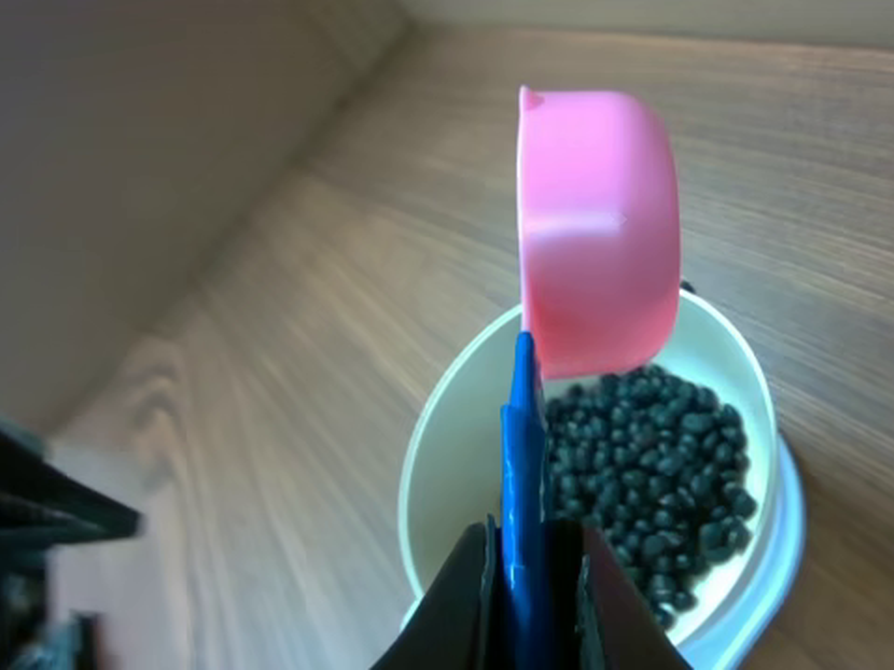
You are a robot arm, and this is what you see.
the bowl @ x=452, y=458 camera distance (m): 0.30
grip width for the pink scoop (m): 0.03
longest extent of the pink scoop (m): 0.06
the pink scoop distance from lens (m): 0.13
